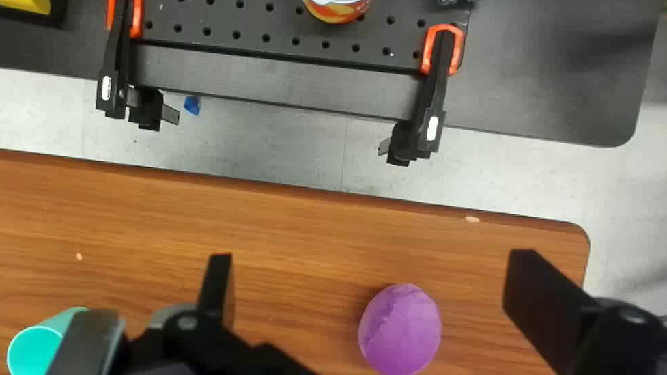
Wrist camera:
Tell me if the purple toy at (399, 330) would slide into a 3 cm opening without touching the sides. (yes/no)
No

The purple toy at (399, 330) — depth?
Around 346 mm.

